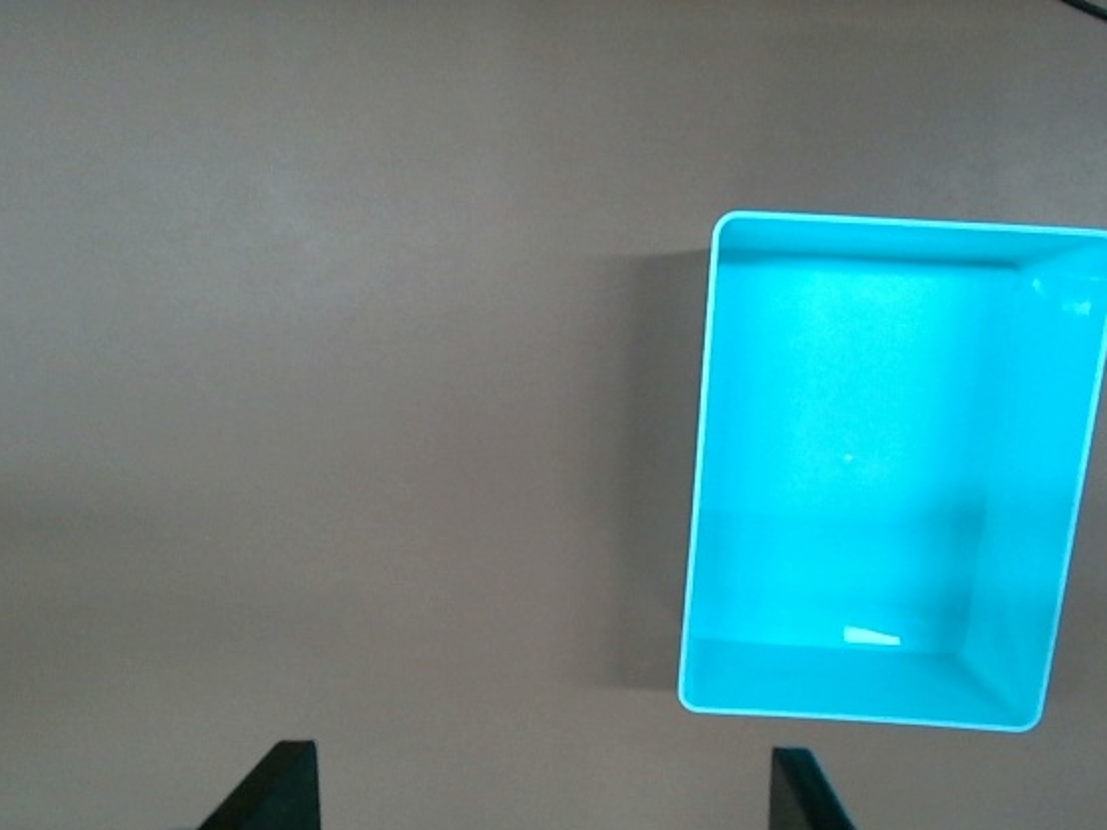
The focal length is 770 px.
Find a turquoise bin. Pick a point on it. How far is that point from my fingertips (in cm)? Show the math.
Where the fingertips would meet: at (551, 761), depth: about 16.4 cm
Turquoise bin: at (904, 367), depth: about 56.2 cm
Forward = object depth - fingertip depth = 56.2 - 16.4 = 39.8 cm
Right of the fingertips: about 23.2 cm
Down from the fingertips: about -14.3 cm
Straight-line distance = sqrt(forward^2 + right^2 + down^2) = sqrt(39.8^2 + 23.2^2 + (-14.3)^2) = 48.2 cm
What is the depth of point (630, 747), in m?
0.631
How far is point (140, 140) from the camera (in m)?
0.552
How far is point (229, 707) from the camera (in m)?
0.639
